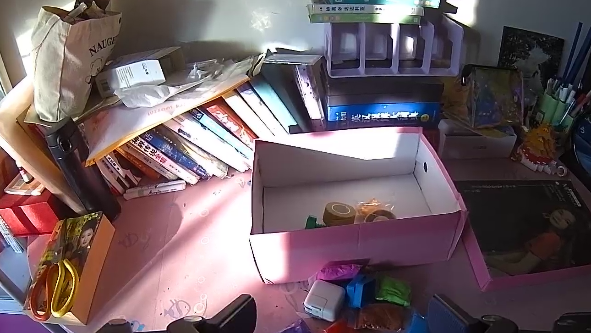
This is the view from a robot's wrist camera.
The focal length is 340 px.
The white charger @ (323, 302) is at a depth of 42.8 centimetres.
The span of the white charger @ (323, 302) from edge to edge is 4.6 centimetres.
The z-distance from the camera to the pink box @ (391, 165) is 61.2 centimetres.
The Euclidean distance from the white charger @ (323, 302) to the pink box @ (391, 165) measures 29.6 centimetres.
